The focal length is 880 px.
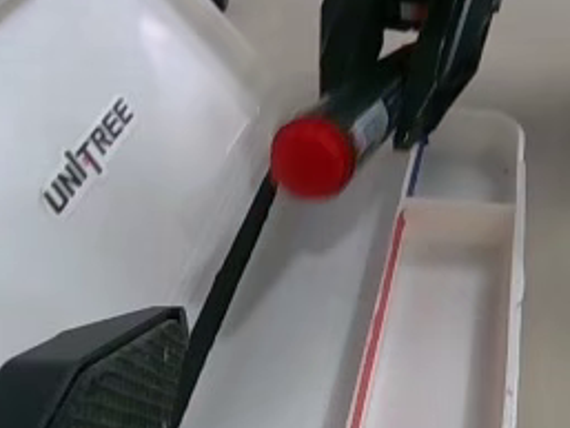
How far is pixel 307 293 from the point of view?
27.1 centimetres

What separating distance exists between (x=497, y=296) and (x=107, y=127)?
0.123m

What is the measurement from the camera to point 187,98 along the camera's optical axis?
281 mm

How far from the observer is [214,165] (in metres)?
0.275

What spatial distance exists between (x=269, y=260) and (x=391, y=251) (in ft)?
0.132

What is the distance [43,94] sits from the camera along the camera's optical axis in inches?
9.57

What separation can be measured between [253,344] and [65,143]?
74 millimetres

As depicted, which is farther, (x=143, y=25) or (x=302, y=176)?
(x=143, y=25)

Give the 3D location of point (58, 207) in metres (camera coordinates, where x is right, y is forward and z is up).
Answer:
(-0.055, 0.229, 0.001)

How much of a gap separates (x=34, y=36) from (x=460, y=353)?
0.145 meters

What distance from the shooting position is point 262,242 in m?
0.295

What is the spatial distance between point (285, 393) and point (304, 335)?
0.023 meters

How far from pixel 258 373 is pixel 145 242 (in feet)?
0.154

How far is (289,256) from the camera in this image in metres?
0.288

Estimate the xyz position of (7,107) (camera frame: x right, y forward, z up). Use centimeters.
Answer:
(-6.8, 23.3, 2.6)

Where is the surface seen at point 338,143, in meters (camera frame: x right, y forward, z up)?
(0.014, 0.225, 0.018)

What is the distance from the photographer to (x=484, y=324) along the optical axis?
25.4 cm

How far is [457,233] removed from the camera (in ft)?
0.936

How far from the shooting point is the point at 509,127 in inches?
12.58
